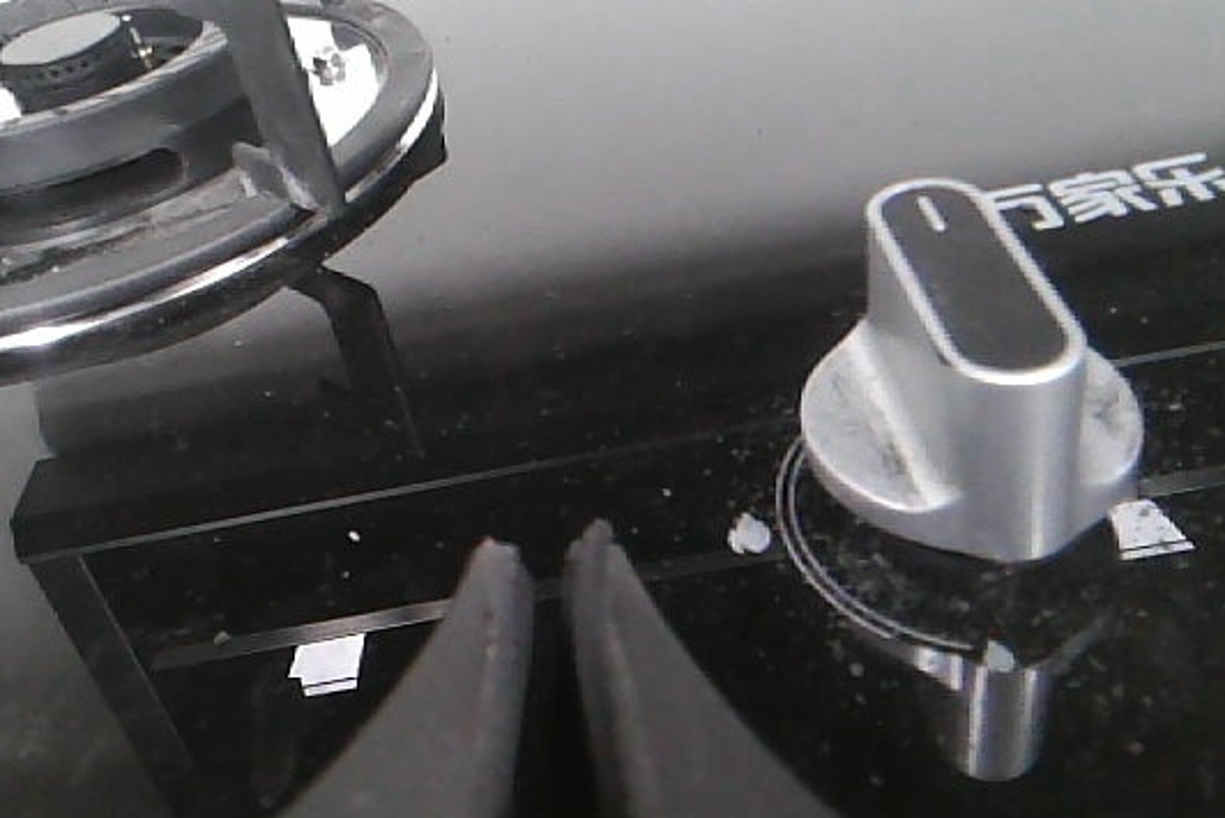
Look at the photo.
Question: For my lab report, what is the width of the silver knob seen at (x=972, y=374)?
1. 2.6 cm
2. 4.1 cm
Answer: 2

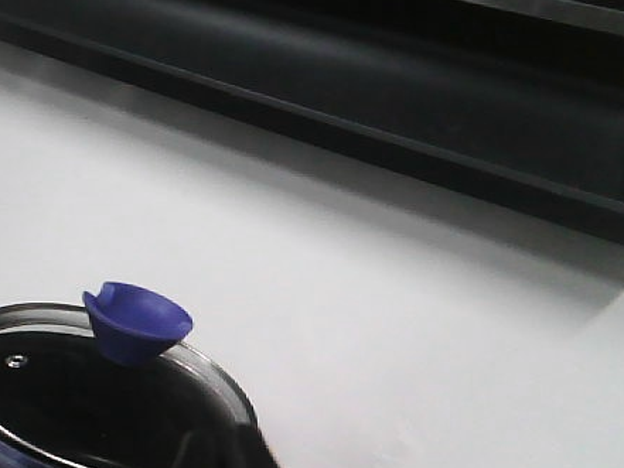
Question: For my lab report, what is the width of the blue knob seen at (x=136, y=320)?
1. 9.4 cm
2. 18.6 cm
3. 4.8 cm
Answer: 3

